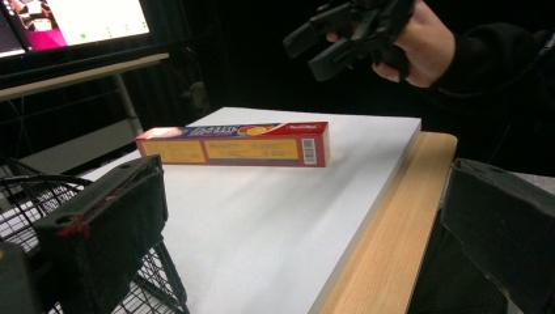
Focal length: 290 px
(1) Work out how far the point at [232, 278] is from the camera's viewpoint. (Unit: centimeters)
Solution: 26.5 centimeters.
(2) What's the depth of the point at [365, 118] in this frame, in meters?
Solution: It's about 0.570 meters away.
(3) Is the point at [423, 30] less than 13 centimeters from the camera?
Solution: no
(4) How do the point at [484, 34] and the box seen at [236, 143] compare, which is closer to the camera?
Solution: The point at [484, 34].
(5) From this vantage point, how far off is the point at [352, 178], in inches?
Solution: Its depth is about 15.1 inches.
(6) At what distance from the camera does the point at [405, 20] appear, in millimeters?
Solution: Roughly 275 millimeters from the viewpoint.
